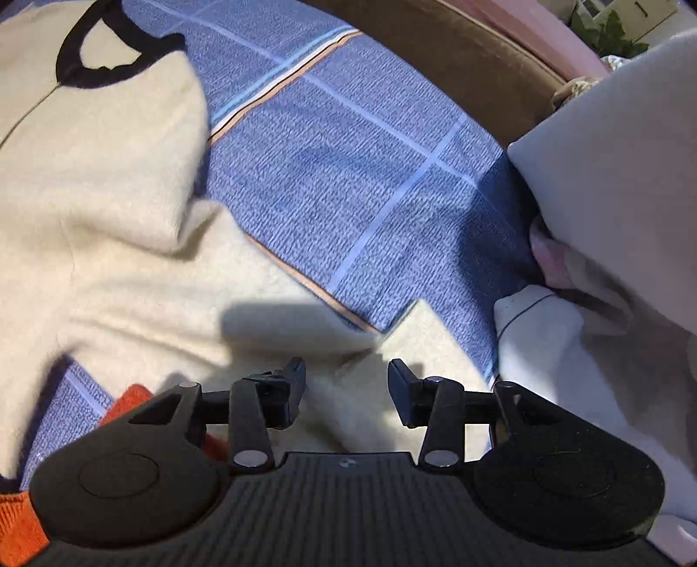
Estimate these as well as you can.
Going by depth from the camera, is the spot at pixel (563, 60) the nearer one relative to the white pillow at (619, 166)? No
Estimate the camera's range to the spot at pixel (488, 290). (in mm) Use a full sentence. Seen from the camera, the spot at pixel (488, 290) lies at a depth of 258 millimeters.
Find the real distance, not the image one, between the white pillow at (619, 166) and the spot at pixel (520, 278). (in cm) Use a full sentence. The white pillow at (619, 166) and the spot at pixel (520, 278) are 14.1 centimeters apart.
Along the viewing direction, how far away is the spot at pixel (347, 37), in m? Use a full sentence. The camera is separated from the spot at pixel (347, 37) by 0.274 meters.
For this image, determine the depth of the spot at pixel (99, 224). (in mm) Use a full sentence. In camera coordinates, the spot at pixel (99, 224) has a depth of 143 millimeters.
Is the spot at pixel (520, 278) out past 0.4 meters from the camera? No
